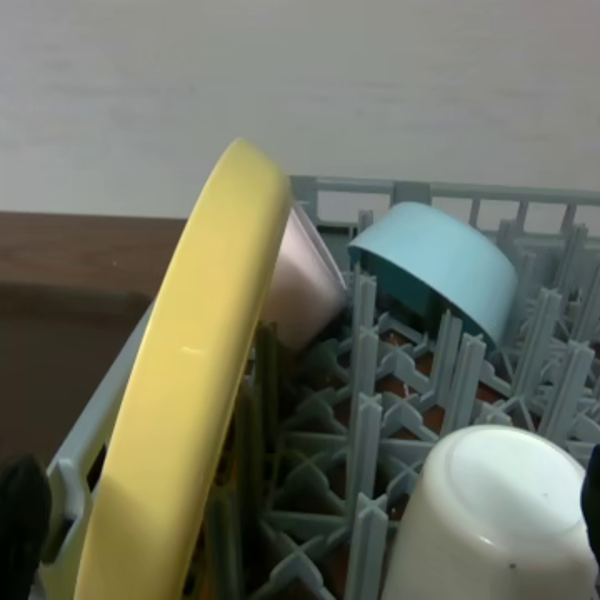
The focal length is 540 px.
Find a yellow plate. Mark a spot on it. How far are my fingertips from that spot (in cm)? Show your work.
Where the fingertips would meet: at (303, 496), depth: about 9.5 cm
Yellow plate: at (167, 440), depth: about 12.8 cm
Forward = object depth - fingertip depth = 12.8 - 9.5 = 3.3 cm
Right of the fingertips: about -3.2 cm
Down from the fingertips: about -0.1 cm
Total distance = sqrt(forward^2 + right^2 + down^2) = sqrt(3.3^2 + (-3.2)^2 + (-0.1)^2) = 4.6 cm
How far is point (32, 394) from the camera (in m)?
0.360
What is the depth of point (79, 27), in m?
0.526
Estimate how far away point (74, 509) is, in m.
0.191
